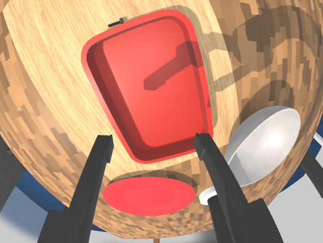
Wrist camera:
Question: In the approach direction, what's the distance between the fingertips and the bowl near 262,143? (in cm) Answer in a sentence.
Answer: Along where the gripper points, the separation between its tips and the bowl near 262,143 is 6.3 cm.

Question: In the approach direction, what's the distance between the fingertips and the plate near 149,196? (in cm) Answer in a sentence.
Answer: Along where the gripper points, the separation between its tips and the plate near 149,196 is 8.1 cm.

Question: how much to nudge the hand left or right for the bowl near 262,143
(in cm) Answer in a sentence.
Answer: In the left-right direction, the bowl near 262,143 is displaced from the claw by 24.9 cm right.

Question: Up or down, going by the wrist camera, to point the end effector at the plate near 149,196? Answer in a sentence.
Answer: The gripper, to aim squarely at the plate near 149,196, must move in the image down.

